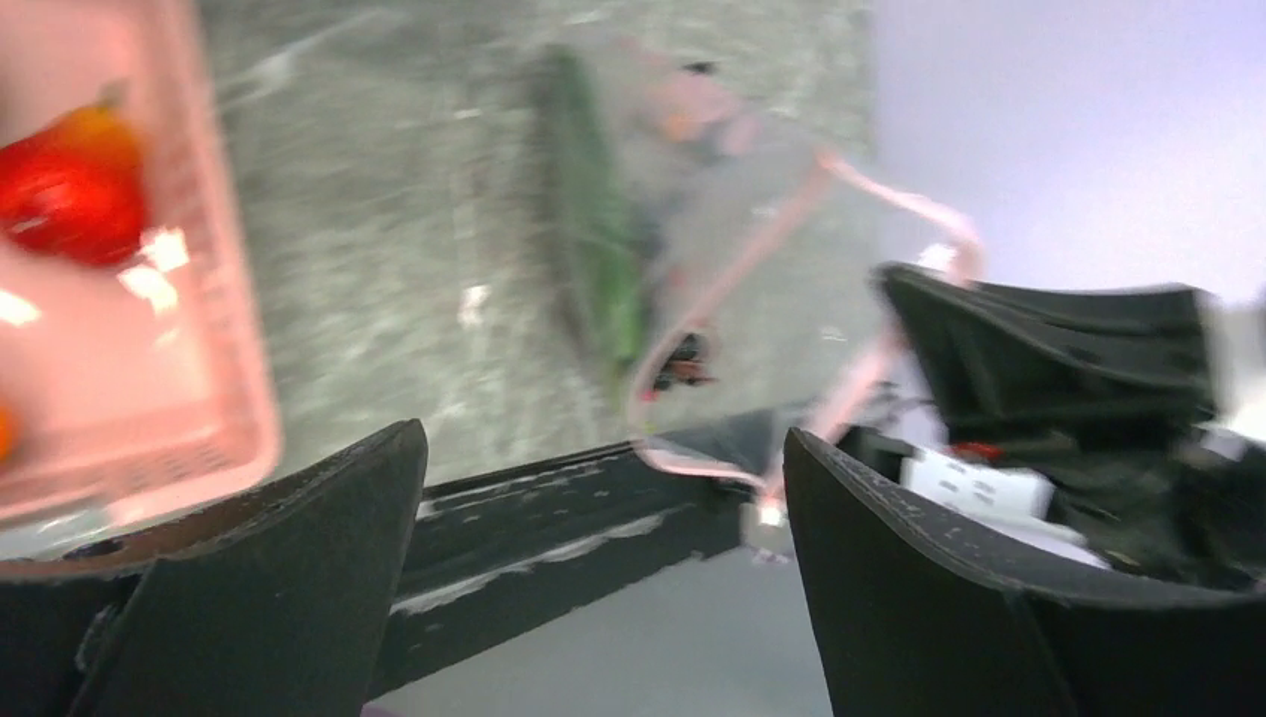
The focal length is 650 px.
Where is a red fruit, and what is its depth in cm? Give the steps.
Position in the image: (72, 202)
Edge pixels: (57, 254), (81, 157)
Span in pixels = √((81 − 57)² + (254 − 157)²) = 100 px
Physical span ≈ 4.4 cm
Distance = focal length × physical span / span in pixels = 650 × 4.4 / 100 = 28.6 cm
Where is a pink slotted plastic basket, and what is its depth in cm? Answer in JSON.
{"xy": [133, 362], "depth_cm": 32.5}
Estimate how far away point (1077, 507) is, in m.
0.274
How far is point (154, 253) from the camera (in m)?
0.329
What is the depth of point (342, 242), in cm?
39.5
